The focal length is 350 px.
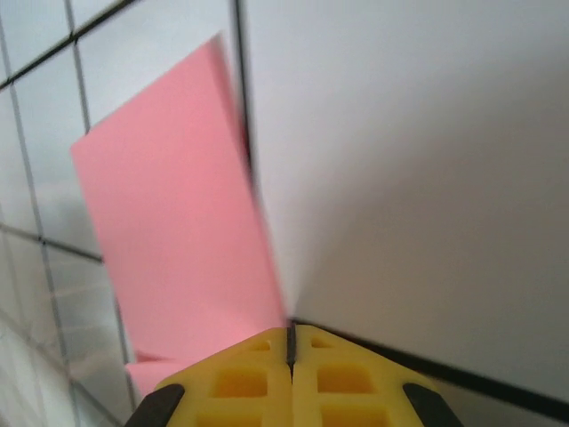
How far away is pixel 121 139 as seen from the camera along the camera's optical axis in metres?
0.135

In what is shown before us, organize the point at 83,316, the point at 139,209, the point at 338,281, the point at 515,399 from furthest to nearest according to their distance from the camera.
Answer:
the point at 83,316
the point at 139,209
the point at 338,281
the point at 515,399

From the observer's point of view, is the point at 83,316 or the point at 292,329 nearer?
the point at 292,329

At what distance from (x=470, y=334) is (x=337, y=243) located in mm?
32

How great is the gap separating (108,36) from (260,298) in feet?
0.366

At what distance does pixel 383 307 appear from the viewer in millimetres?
77

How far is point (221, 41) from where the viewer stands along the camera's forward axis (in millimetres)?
93

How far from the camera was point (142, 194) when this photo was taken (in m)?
0.133

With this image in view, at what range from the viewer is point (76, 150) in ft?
0.538

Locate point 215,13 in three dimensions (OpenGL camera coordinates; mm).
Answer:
(-18, 54, -93)

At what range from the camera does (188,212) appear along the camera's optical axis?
116 mm

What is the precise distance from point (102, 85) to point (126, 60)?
0.072ft

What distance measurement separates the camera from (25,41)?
18.3 centimetres

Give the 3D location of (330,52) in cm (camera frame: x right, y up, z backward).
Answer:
(1.0, 3.5, -7.4)

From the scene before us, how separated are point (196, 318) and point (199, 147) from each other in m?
0.061

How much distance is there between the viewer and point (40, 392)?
31.6 cm

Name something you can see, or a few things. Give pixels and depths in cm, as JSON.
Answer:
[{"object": "paper", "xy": [169, 231], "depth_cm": 12.6}]

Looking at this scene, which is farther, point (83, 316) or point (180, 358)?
point (83, 316)
